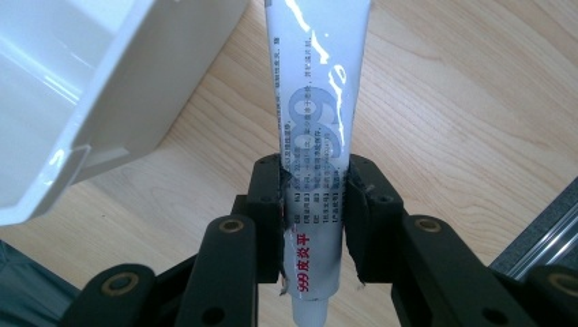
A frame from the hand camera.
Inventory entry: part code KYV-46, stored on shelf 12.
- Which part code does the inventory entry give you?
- The inventory entry gives the part code KYV-46.
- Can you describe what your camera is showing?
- A black two-fingered gripper is holding a white tube with printed Chinese text above a light wood-grain surface, with part of a white container at the upper left.
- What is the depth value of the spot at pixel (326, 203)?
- Roughly 9.3 cm.
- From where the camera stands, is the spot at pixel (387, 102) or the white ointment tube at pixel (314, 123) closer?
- The white ointment tube at pixel (314, 123) is nearer.
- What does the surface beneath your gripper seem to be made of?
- Light-coloured wood or wood laminate
